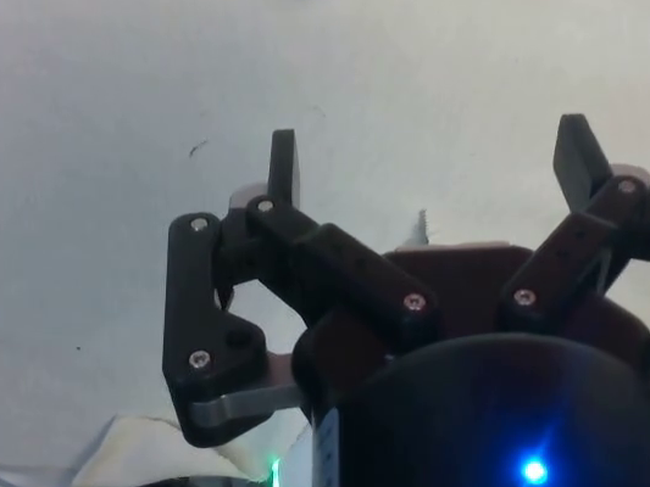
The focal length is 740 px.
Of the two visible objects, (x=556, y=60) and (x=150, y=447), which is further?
(x=150, y=447)

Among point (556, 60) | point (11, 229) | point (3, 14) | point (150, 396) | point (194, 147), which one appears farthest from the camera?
point (150, 396)

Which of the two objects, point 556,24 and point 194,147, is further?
point 194,147

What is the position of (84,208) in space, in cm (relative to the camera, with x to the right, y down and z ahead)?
(-15.7, -2.3, 49.0)

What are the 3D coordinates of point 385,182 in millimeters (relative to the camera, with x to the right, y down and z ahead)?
(40, -40, 484)

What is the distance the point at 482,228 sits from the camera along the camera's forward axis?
0.52 metres

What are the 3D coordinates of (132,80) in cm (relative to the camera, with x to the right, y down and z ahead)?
(-11.0, -9.3, 42.9)

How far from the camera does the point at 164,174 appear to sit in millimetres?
474

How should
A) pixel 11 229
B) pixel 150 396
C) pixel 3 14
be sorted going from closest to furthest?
pixel 3 14 < pixel 11 229 < pixel 150 396

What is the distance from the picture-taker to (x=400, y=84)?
43.7 cm

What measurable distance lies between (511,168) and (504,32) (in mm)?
97

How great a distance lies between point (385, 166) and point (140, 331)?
23.4cm

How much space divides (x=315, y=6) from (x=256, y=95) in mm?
64

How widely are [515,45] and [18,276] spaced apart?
1.202 feet

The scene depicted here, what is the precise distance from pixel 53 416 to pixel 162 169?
0.28m

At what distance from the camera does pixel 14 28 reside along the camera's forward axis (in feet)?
1.33

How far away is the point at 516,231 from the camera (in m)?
0.52

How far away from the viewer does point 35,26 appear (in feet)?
1.33

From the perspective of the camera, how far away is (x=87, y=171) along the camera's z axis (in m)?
0.47

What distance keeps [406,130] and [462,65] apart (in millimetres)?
53

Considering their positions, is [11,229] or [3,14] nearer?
[3,14]

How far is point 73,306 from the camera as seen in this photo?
0.55 m

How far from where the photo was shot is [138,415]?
0.64 meters
